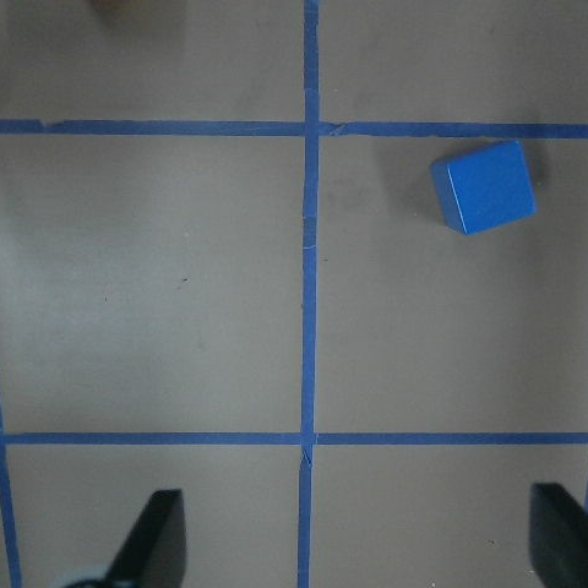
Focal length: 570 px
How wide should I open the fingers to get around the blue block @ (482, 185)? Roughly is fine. About 64 millimetres
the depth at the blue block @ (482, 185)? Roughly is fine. About 366 millimetres
